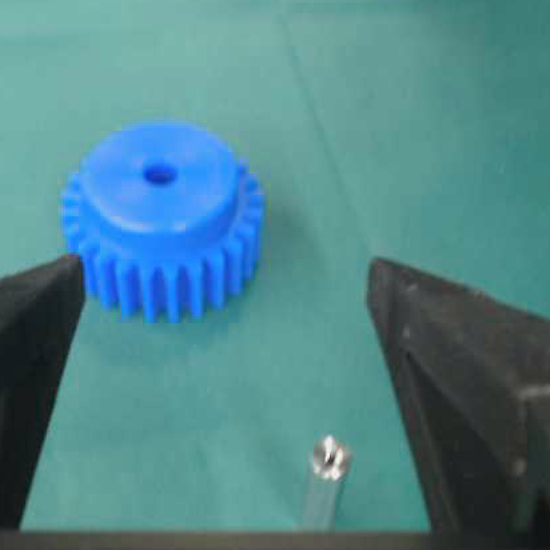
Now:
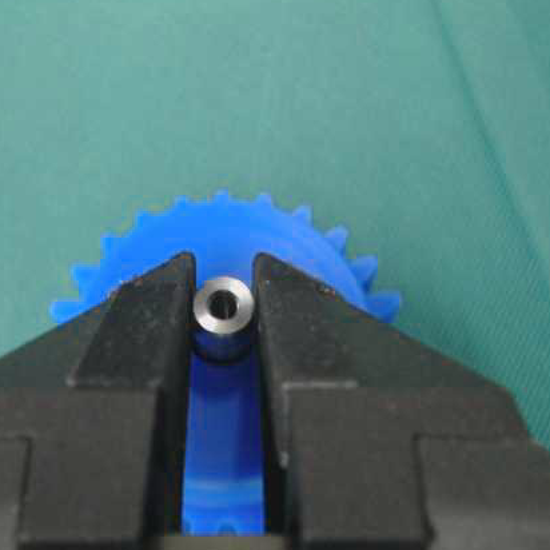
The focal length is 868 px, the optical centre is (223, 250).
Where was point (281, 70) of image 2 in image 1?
[205, 95]
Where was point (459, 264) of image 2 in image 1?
[301, 189]
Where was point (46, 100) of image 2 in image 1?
[65, 105]
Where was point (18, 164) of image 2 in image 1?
[46, 135]
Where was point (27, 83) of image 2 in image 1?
[54, 97]
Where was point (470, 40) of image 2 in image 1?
[316, 85]
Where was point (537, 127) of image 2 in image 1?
[351, 127]
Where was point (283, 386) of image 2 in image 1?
on the gripper
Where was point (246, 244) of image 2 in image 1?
[175, 140]
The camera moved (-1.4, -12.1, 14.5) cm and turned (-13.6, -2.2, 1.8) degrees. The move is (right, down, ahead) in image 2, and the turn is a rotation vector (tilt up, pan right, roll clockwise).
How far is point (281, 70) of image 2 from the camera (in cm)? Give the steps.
In image 1: (205, 95)
Lens distortion: small
Without the rotation = (205, 95) rotated by (13.6, 2.2, -1.8) degrees = (230, -131)
Parallax in y = -131 - 70 = -201 px
Pixels from centre = -131 - 250 = -381 px
Depth = (focal length * move down - pixels from centre * move ahead) / parallax = (868 * (-12.1) - (-381) * 14.5) / (-201) = (-10502.8 - (-5524.5)) / (-201) = -4978.3 / (-201) = 24.8 cm
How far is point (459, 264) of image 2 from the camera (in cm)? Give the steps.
In image 1: (301, 189)
Lens distortion: small
Without the rotation = (301, 189) rotated by (13.6, 2.2, -1.8) degrees = (334, -30)
Parallax in y = -30 - 264 = -294 px
Pixels from centre = -30 - 250 = -280 px
Depth = (focal length * move down - pixels from centre * move ahead) / parallax = (868 * (-12.1) - (-280) * 14.5) / (-294) = (-10502.8 - (-4060)) / (-294) = -6442.8 / (-294) = 21.9 cm
